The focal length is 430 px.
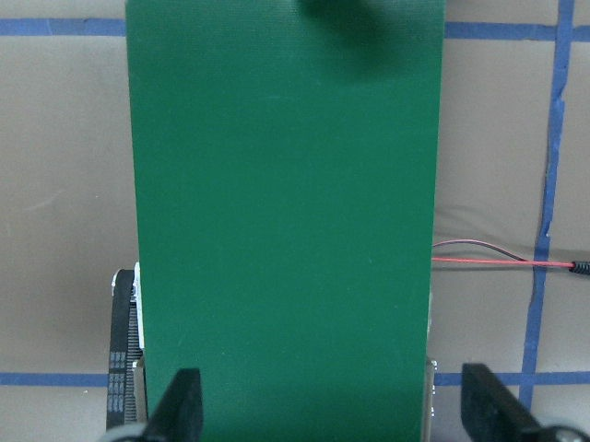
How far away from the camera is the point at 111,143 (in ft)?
0.917

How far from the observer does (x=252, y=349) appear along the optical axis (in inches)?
9.02

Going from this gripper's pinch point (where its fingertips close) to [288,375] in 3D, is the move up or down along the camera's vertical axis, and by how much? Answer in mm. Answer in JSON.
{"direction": "down", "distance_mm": 26}

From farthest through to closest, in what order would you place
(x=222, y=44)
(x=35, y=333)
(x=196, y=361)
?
(x=35, y=333) → (x=196, y=361) → (x=222, y=44)

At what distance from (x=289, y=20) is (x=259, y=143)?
5.9 centimetres

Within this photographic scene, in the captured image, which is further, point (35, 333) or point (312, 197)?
point (35, 333)

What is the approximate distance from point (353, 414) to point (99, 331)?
0.185m

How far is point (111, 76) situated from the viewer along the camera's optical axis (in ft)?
0.894

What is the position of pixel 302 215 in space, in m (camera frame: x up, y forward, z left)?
(0.003, 0.216, -0.003)

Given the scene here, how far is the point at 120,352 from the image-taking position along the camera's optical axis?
0.243m

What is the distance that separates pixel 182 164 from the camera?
0.211 meters

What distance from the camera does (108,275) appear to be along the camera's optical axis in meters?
0.295

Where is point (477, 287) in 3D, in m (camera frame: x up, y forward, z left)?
(-0.046, 0.298, -0.125)

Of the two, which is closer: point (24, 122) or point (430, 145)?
point (430, 145)

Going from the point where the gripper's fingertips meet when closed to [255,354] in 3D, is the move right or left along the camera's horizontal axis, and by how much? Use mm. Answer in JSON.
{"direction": "left", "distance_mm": 34}

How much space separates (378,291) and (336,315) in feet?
0.084

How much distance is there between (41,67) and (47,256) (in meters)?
0.124

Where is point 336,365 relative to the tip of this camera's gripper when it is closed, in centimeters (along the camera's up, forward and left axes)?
(-2.0, 7.1, -1.0)

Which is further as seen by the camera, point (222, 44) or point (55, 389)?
point (55, 389)

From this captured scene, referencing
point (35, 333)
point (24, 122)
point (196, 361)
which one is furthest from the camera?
point (35, 333)

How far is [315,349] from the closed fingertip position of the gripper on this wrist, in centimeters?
7.0

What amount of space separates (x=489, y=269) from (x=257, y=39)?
21.4 cm

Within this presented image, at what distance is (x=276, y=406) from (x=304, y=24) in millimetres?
198

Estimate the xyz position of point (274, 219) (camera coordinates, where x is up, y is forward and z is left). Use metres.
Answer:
(0.001, 0.217, 0.011)

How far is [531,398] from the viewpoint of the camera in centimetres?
31.3

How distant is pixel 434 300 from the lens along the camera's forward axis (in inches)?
11.81

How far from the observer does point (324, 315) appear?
226 millimetres
